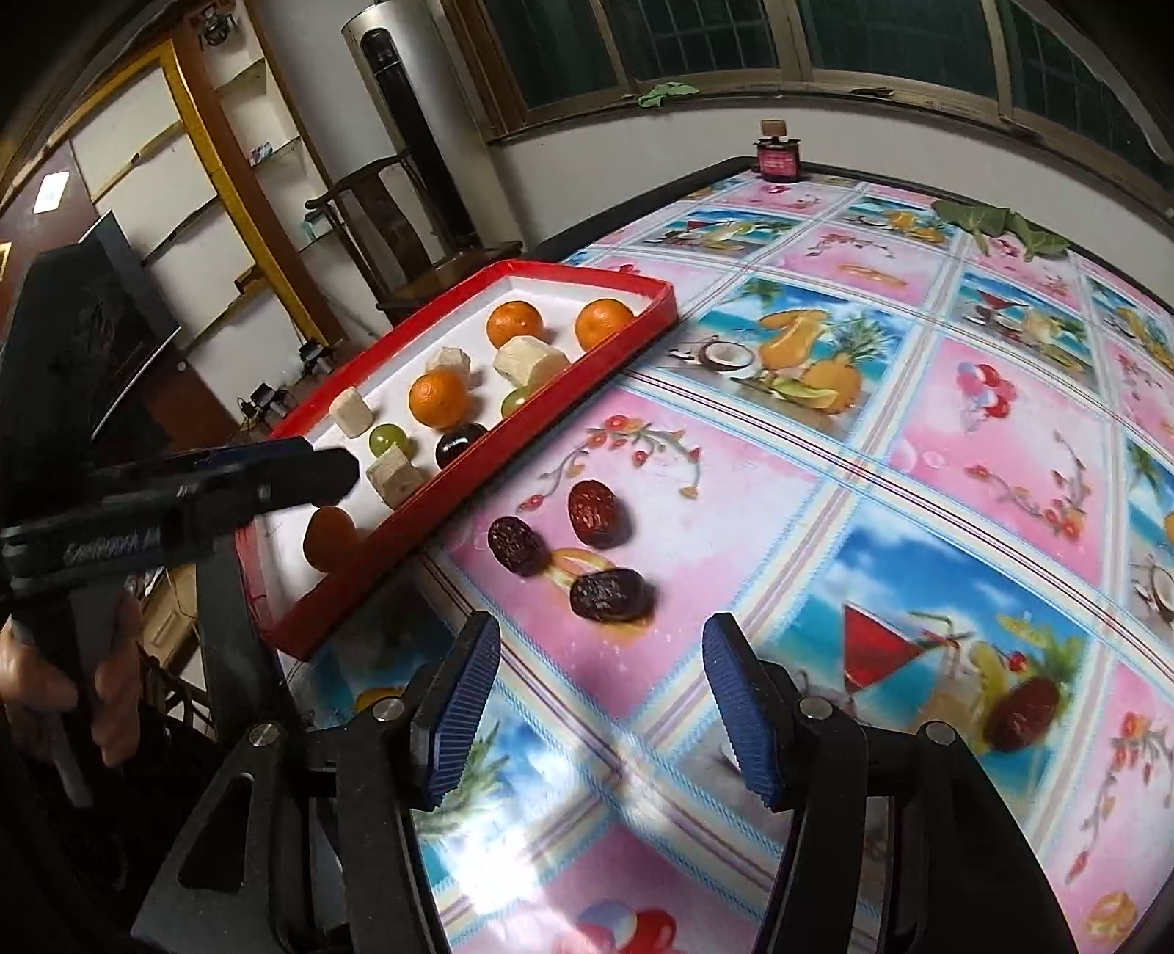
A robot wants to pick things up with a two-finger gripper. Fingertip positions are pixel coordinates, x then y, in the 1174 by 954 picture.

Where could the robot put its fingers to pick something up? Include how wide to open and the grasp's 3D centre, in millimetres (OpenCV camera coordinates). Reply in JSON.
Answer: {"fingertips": [[554, 506], [646, 530]], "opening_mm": 45, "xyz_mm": [0, 5, 188]}

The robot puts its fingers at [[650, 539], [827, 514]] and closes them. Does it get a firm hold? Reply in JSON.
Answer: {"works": false, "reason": "misses"}

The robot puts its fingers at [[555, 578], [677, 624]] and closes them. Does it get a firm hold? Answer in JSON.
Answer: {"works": true}

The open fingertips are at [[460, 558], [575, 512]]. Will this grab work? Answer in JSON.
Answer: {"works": false, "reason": "blocked"}

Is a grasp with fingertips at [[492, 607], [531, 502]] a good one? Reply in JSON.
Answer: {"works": true}

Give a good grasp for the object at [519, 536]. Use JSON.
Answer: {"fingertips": [[491, 575], [553, 536]]}

